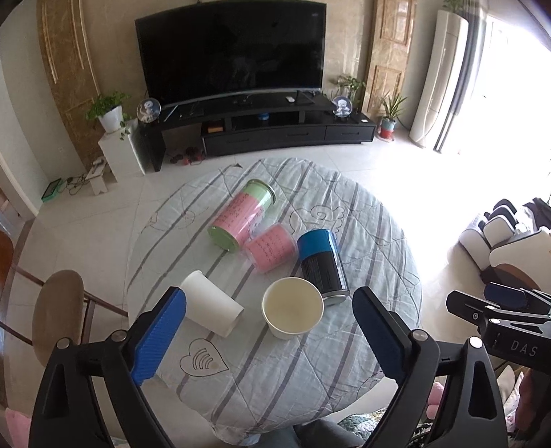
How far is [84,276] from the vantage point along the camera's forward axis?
1.040 meters

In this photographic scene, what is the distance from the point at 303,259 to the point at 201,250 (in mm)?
184

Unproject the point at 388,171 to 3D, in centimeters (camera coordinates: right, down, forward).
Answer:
(97.8, -45.4, 172.8)

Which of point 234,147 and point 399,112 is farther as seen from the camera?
point 399,112

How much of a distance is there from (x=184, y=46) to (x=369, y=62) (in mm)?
1623

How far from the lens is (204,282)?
0.961ft

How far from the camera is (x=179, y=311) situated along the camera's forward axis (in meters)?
0.101

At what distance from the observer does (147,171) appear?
168.4 centimetres

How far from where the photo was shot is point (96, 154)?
1545 mm

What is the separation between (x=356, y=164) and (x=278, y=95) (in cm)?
89.3

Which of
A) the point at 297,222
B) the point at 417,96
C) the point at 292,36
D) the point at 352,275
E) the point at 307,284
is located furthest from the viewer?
the point at 417,96

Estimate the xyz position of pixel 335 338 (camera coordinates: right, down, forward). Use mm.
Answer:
(91, 171, 298)

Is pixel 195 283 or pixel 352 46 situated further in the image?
pixel 352 46

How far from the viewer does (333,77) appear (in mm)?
1749

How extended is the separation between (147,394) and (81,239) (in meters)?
1.227

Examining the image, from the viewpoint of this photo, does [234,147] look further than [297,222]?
Yes

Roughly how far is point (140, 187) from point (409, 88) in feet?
9.493

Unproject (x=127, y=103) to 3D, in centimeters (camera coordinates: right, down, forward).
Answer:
(-125.2, -104.3, 139.7)

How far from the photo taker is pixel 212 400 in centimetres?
23.2

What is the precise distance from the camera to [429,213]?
143.8 cm

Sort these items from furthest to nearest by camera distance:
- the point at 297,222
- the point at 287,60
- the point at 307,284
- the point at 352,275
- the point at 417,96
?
the point at 417,96
the point at 287,60
the point at 297,222
the point at 352,275
the point at 307,284

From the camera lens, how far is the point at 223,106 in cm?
155.0

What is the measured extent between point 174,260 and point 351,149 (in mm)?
1922
